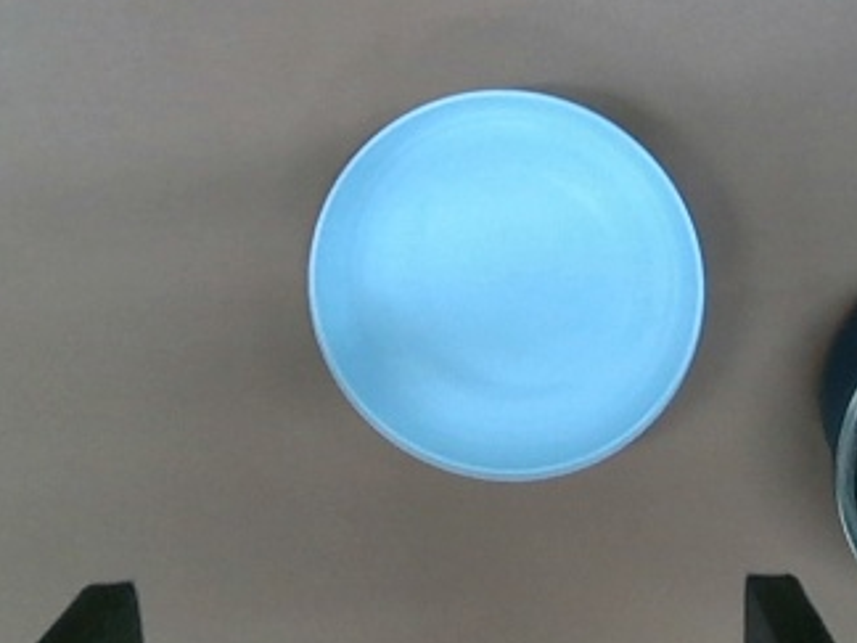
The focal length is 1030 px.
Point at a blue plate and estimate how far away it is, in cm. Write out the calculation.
Pixel: (509, 273)
Opposite edges: (310, 285), (702, 285)
Apparent size = 702 - 310 = 392 px
Actual size ~ 19.9 cm
Distance from the camera = focal length * actual size / apparent size = 1030 * 19.9 / 392 = 52.3 cm
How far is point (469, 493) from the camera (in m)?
0.565
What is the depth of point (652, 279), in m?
0.523
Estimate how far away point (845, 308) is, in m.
0.514
